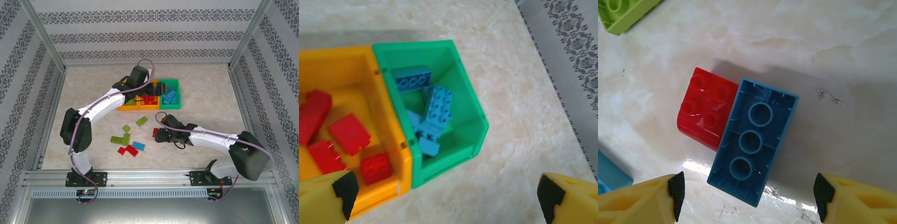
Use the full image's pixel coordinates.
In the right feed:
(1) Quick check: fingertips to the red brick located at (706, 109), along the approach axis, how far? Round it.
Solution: about 3 cm
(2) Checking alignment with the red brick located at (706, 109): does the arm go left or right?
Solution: left
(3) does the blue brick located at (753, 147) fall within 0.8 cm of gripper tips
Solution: no
